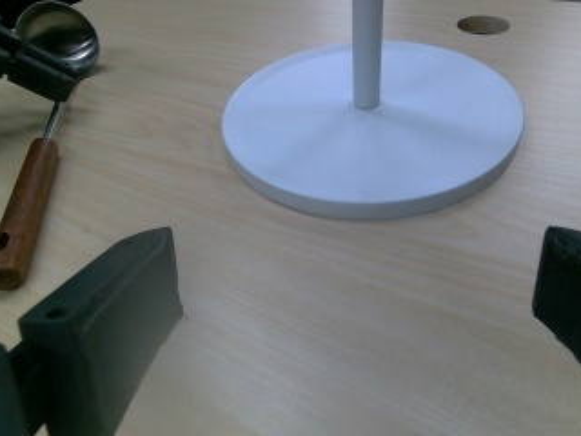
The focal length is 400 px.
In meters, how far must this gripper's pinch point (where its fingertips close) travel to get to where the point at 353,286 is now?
0.081

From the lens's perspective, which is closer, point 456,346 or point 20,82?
point 456,346

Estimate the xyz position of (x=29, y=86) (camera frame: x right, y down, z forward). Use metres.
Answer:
(-0.200, -0.101, 0.317)

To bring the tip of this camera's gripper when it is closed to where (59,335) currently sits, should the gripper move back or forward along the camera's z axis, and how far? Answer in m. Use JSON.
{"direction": "back", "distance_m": 0.052}

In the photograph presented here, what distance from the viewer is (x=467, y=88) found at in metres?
0.272

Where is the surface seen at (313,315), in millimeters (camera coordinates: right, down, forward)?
(11, 44, 179)

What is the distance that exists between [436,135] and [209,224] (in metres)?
0.148

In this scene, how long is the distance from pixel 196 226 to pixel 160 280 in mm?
150

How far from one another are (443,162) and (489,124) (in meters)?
0.050

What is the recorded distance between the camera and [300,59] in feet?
1.117

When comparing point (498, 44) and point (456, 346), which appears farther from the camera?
point (498, 44)

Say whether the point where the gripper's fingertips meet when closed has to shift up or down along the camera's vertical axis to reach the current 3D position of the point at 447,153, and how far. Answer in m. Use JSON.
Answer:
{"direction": "up", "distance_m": 0.044}

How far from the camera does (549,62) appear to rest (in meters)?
0.307

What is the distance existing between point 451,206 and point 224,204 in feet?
0.431

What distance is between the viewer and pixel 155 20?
0.497 m

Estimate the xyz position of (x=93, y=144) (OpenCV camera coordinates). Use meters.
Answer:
(-0.148, -0.056, 0.309)

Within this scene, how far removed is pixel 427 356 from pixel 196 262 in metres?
0.123

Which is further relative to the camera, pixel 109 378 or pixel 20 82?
pixel 20 82

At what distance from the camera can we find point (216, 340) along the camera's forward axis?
0.178 meters

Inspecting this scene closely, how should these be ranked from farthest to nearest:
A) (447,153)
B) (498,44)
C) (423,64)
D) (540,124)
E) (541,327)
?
(498,44) > (423,64) > (540,124) > (447,153) > (541,327)

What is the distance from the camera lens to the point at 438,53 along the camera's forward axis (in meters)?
0.316

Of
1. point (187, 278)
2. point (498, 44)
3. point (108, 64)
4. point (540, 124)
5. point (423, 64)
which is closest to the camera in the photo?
point (187, 278)

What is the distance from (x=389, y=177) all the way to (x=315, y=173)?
43 millimetres

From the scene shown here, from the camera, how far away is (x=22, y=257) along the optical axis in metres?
0.218

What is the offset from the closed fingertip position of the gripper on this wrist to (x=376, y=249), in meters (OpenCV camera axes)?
(0.027, 0.010, 0.089)

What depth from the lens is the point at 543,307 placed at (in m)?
0.086

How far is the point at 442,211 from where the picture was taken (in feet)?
0.695
